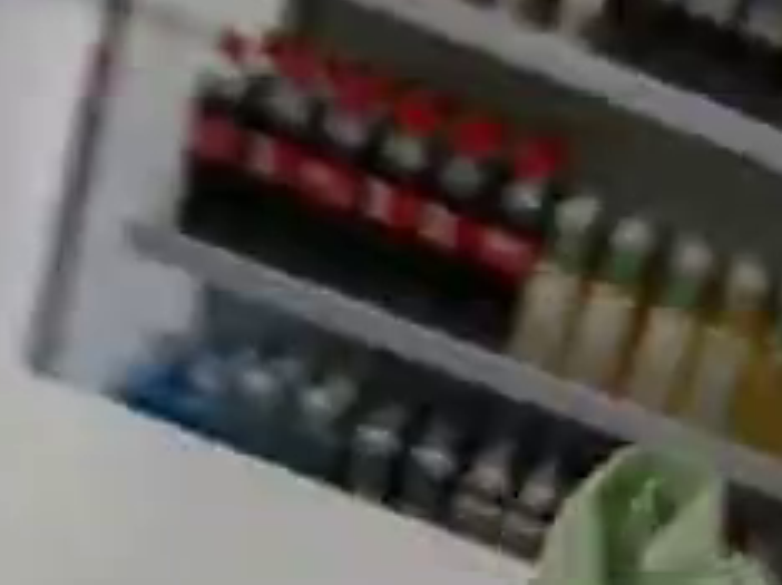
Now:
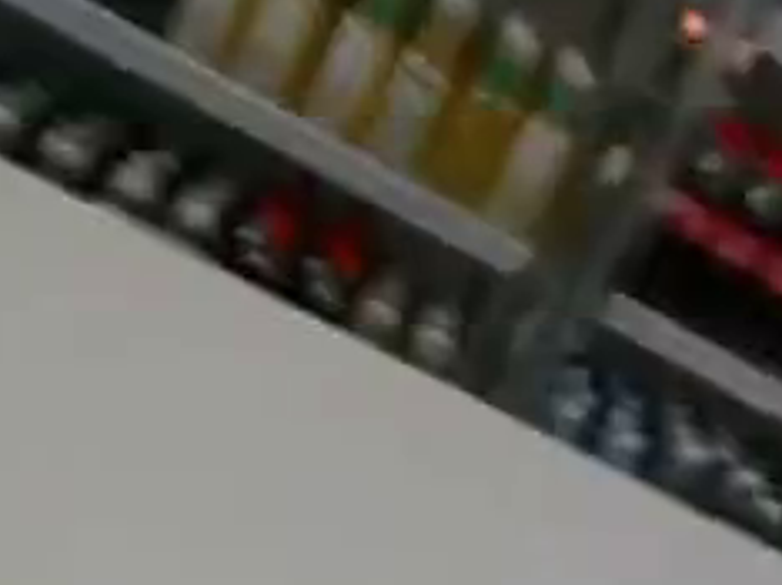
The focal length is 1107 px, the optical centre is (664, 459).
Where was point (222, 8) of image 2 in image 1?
[551, 321]
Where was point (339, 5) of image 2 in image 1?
[647, 300]
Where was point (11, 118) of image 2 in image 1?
[390, 438]
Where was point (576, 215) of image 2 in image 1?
out of view
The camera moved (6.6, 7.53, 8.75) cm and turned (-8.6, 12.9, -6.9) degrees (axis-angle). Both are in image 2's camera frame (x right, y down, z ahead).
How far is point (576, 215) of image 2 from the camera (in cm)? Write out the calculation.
Match in image 1: out of view, so can't triangulate
Depth ≈ 119.7 cm
